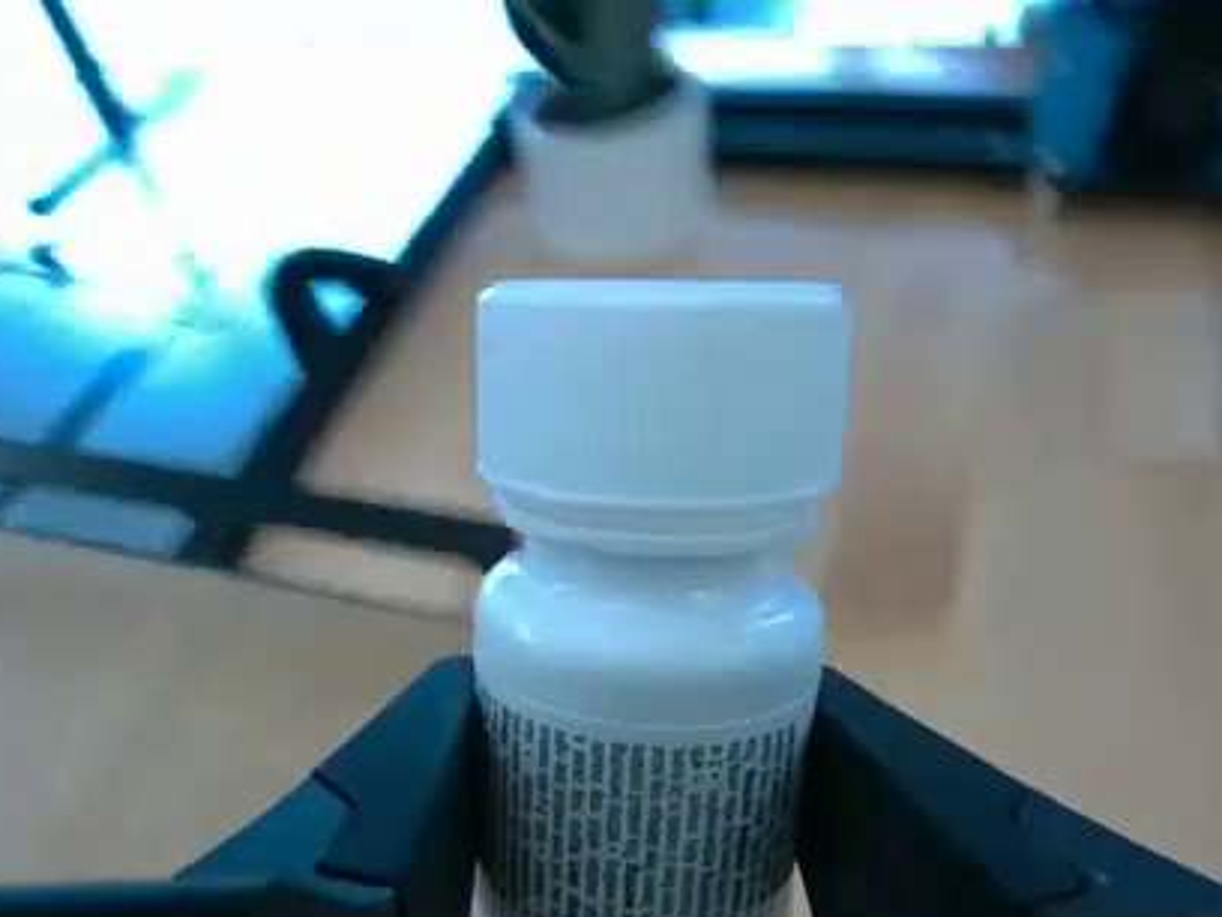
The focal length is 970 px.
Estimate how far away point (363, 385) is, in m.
0.485
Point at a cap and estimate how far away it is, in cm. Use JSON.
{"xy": [660, 373], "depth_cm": 8.5}
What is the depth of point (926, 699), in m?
0.341
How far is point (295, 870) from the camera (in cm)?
6.2
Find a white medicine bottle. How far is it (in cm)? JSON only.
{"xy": [651, 705], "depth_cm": 9.1}
